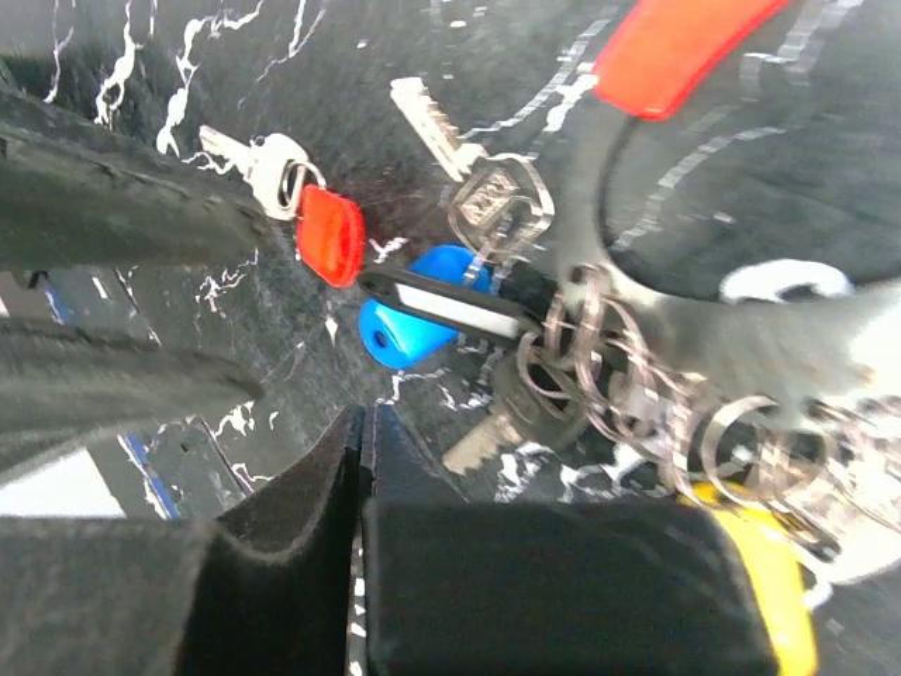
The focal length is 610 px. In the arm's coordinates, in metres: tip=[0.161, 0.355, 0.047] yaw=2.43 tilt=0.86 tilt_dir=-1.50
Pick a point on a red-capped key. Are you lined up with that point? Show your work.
Red-capped key: at (330, 233)
Where the gripper would land if it went straight down: (438, 379)
Error right in the picture ≈ -0.028 m
Error up in the picture ≈ 0.040 m
Picture right, in the arm's axes = (cos(yaw), sin(yaw)) = (cos(2.43), sin(2.43)) = (-0.757, 0.653)
Picture up, in the arm's axes = (-sin(yaw), cos(yaw)) = (-0.653, -0.757)
Move = error right × picture right + error up × picture up = -0.028 × (-0.757, 0.653) + 0.040 × (-0.653, -0.757) = (-0.005, -0.049) m
Target = tip + move = (0.161, 0.355) + (-0.005, -0.049) = (0.156, 0.306) m
Distance to move = √((-0.005)² + (-0.049)²) = 0.049 m
Lined up (within 0.02 m)? 0.049 ≥ 0.02, so no
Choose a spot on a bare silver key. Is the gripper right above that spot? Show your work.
Bare silver key: at (458, 154)
Where the gripper would land if it went straight down: (438, 379)
Error right in the picture ≈ 0.007 m
Error up in the picture ≈ 0.061 m
Picture right, in the arm's axes = (cos(yaw), sin(yaw)) = (cos(2.43), sin(2.43)) = (-0.757, 0.653)
Picture up, in the arm's axes = (-sin(yaw), cos(yaw)) = (-0.653, -0.757)
Move = error right × picture right + error up × picture up = 0.007 × (-0.757, 0.653) + 0.061 × (-0.653, -0.757) = (-0.045, -0.042) m
Target = tip + move = (0.161, 0.355) + (-0.045, -0.042) = (0.116, 0.313) m
Distance to move = √((-0.045)² + (-0.042)²) = 0.062 m
Lined up (within 0.02 m)? 0.062 ≥ 0.02, so no
